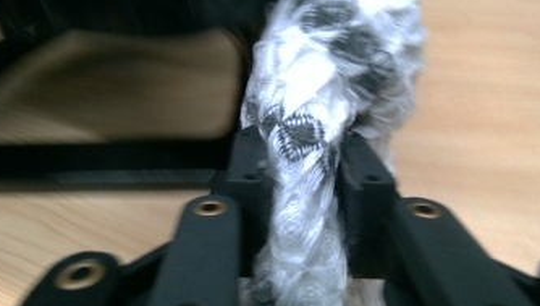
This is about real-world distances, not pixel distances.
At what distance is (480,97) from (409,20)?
127mm

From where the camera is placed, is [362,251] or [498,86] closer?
[362,251]

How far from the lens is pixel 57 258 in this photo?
0.15 m

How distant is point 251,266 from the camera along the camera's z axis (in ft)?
0.27

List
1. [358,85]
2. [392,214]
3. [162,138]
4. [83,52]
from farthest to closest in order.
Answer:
1. [83,52]
2. [162,138]
3. [358,85]
4. [392,214]

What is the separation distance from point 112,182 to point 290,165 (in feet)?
0.42

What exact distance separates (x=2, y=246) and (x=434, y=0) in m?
0.33

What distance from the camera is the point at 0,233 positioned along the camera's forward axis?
166mm

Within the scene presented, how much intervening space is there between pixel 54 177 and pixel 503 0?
0.34 metres

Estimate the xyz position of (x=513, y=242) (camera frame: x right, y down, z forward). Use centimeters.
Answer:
(9.6, 3.5, 14.0)

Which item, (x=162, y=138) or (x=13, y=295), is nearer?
(x=13, y=295)

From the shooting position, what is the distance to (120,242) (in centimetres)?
15.6

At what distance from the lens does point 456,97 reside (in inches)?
7.91

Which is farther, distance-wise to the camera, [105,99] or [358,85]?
[105,99]

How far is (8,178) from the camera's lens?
187 mm

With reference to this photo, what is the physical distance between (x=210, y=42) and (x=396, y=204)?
0.23m

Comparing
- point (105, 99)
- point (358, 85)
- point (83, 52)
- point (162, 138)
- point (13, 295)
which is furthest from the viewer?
point (83, 52)

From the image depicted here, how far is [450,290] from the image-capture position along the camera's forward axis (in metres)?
0.05

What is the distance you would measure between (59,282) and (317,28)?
0.08m

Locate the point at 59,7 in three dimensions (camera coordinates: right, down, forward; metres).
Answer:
(-0.074, -0.051, 0.120)

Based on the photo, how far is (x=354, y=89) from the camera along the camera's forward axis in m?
0.10

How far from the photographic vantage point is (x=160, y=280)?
0.179 feet

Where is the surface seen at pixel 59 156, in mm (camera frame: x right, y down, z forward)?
(-119, 2, 196)
